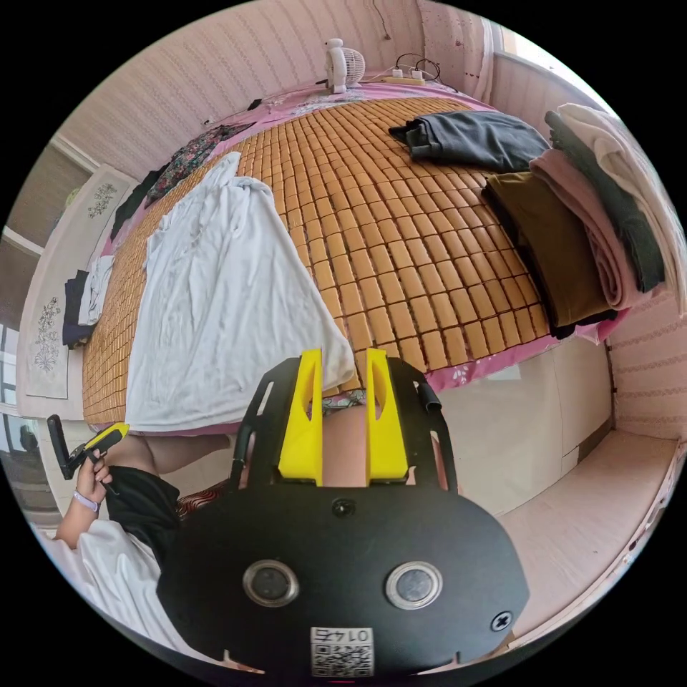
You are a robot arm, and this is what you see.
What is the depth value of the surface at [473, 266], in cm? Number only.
19.1

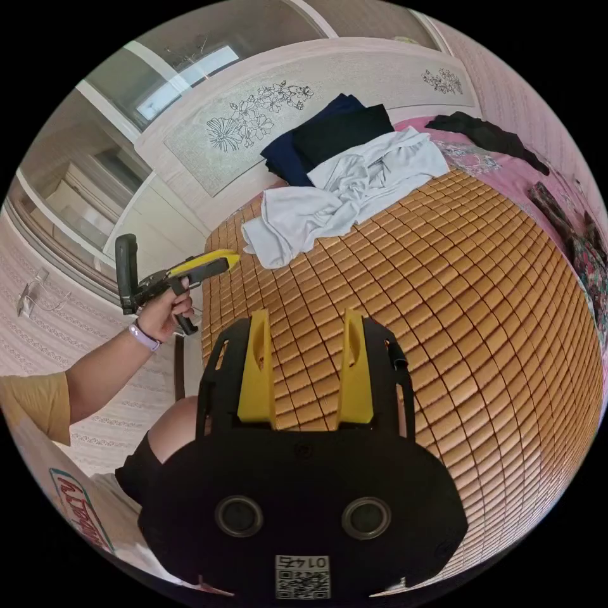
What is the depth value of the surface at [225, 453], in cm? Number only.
4.1

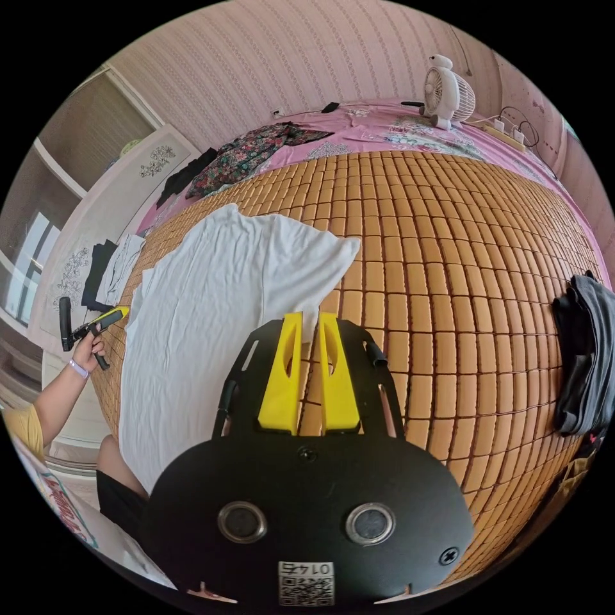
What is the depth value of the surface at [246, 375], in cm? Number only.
7.4

